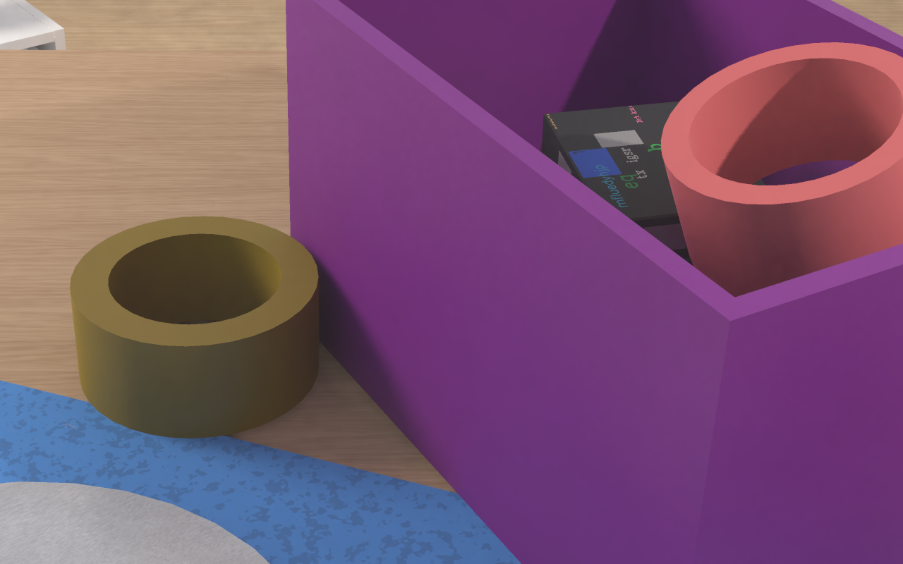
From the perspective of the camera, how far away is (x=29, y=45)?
1.525 meters

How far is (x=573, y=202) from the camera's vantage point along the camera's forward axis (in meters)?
0.530

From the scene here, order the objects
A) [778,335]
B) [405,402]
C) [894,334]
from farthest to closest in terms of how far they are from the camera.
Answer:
[405,402], [894,334], [778,335]

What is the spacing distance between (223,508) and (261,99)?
1.266ft

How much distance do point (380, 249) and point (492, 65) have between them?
13.3 centimetres

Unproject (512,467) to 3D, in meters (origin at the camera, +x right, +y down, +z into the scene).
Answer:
(0.023, 0.071, 0.615)

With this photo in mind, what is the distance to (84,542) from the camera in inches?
24.05

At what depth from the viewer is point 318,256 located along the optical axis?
731mm

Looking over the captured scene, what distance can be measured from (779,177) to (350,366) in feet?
0.702

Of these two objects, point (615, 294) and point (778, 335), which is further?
point (615, 294)

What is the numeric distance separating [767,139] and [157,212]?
1.201 ft

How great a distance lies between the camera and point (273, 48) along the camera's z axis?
259.5 centimetres

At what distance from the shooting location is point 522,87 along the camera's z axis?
77.2 cm

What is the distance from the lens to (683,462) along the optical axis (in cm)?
51.1

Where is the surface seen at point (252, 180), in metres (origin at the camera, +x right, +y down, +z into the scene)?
(-0.111, -0.056, 0.890)

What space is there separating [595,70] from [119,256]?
0.249 m

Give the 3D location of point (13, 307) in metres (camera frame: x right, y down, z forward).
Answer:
(-0.212, 0.012, 0.774)

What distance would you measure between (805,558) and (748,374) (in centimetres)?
10.1

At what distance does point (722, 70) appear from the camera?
0.609 meters

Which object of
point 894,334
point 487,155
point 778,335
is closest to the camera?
point 778,335

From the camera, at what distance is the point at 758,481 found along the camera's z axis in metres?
0.518

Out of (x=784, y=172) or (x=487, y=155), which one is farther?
(x=784, y=172)

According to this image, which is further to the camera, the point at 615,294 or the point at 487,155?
the point at 487,155
